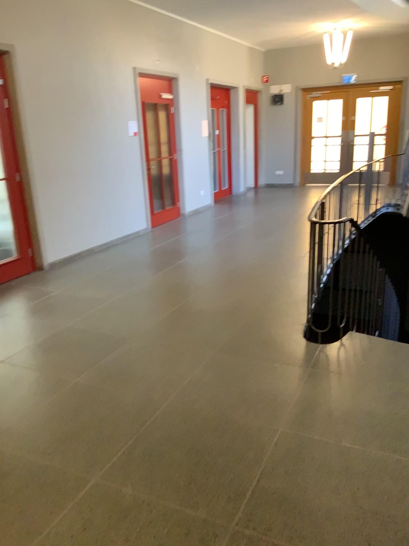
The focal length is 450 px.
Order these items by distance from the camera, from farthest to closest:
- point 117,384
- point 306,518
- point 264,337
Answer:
point 264,337, point 117,384, point 306,518

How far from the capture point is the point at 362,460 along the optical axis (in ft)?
7.00

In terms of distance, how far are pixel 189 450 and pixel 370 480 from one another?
2.79 feet

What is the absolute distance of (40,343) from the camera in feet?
11.5

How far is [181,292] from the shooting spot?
4516mm

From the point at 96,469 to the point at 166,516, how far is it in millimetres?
456

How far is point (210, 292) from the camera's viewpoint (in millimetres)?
4477

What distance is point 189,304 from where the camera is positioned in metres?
4.16

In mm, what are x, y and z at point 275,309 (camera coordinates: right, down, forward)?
(627, 372, 3996)

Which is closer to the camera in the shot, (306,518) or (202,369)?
(306,518)

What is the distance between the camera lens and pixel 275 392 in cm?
273

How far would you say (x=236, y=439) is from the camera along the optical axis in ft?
7.64

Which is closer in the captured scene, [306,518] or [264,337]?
[306,518]

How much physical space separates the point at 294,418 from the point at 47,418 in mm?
1386

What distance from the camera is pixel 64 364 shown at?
3.17m

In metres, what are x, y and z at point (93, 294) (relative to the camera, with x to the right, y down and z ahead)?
(-1.10, 0.27, 4.55)

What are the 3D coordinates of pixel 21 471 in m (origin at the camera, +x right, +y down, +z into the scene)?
(-0.87, 0.97, 2.16)

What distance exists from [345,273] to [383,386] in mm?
936

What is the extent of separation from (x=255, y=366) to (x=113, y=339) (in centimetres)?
118

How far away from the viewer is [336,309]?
330cm

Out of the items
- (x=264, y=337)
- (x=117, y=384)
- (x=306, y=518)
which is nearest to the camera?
(x=306, y=518)

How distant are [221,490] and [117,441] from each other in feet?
2.10
